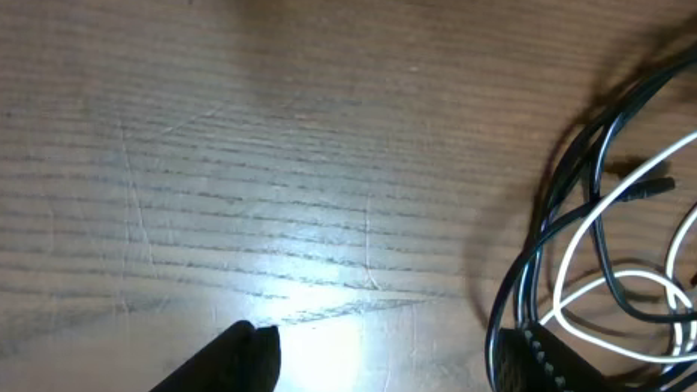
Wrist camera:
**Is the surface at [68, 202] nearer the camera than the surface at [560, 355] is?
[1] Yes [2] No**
2

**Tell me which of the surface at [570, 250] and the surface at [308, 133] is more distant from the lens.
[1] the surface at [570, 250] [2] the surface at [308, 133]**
1

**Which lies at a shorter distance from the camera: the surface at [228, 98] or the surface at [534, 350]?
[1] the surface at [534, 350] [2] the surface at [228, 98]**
1

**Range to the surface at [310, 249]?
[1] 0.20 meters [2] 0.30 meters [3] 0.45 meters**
1

